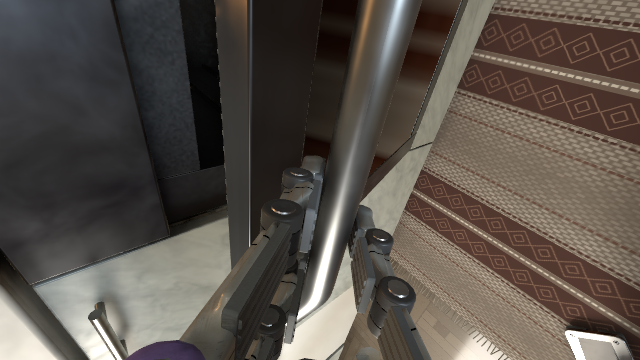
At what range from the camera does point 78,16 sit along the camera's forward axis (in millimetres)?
161

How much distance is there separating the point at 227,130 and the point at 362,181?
0.075 metres

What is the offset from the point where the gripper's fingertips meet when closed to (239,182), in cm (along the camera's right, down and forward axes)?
(-5.4, -2.8, -0.2)

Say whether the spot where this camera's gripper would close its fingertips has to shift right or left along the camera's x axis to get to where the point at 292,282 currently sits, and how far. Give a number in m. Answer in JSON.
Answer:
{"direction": "left", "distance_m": 0.021}

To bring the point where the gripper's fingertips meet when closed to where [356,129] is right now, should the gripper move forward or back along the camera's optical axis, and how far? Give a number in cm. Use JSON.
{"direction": "back", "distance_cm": 4.4}

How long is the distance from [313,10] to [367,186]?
28.1cm

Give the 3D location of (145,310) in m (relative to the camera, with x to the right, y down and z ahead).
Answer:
(-0.219, 0.164, 0.323)

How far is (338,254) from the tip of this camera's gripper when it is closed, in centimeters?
1.4

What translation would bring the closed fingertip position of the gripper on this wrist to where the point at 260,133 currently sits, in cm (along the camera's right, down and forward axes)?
(-3.8, -5.4, -1.7)

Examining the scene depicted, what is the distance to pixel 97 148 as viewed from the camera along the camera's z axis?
0.202m

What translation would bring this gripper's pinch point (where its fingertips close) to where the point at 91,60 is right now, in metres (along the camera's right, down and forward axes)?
(-0.162, -0.111, 0.023)

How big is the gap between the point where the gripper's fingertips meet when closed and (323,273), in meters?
0.030

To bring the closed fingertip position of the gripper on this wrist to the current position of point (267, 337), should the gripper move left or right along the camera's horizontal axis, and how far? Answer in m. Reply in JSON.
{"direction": "left", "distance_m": 0.028}

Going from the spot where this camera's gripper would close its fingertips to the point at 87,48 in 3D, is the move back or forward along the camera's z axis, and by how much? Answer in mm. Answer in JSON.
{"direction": "forward", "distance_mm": 19}

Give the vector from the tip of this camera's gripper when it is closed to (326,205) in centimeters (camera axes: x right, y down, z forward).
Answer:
(-0.4, -1.7, -1.7)

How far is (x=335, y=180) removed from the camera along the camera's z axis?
0.123m

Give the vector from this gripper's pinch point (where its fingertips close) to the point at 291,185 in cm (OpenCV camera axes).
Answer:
(-2.0, -2.7, -3.3)

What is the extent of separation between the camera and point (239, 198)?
6.15 inches

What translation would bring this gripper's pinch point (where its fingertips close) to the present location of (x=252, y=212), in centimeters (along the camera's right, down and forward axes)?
(-4.9, -1.0, 0.7)

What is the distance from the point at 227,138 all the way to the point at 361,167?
74 mm
